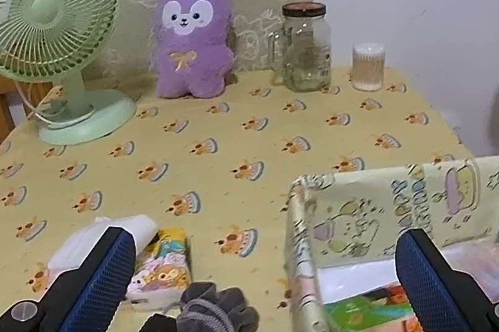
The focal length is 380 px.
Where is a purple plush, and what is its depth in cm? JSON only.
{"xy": [193, 41], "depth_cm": 60.3}
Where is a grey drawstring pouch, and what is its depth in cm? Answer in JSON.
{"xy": [215, 318], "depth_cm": 22.7}
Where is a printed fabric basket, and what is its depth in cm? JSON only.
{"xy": [452, 195], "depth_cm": 26.0}
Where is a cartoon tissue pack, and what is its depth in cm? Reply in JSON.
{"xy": [162, 272], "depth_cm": 27.8}
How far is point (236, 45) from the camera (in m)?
0.720
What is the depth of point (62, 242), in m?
0.341
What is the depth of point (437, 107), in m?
0.787
